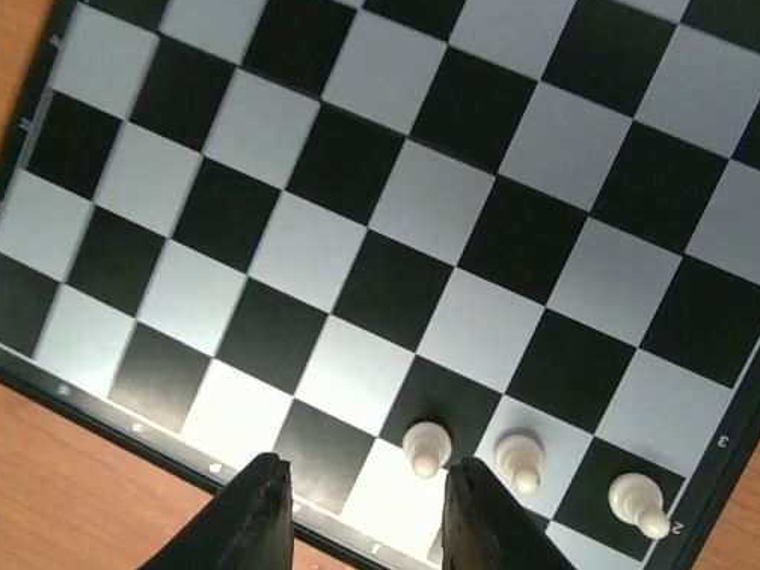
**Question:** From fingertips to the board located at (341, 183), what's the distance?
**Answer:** ~12.1 cm

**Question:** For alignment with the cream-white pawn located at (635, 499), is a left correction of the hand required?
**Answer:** nope

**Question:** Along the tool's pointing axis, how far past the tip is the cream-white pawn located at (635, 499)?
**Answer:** ~6.0 cm

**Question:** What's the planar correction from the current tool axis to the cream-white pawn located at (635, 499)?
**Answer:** right 8.1 cm / down 7.1 cm

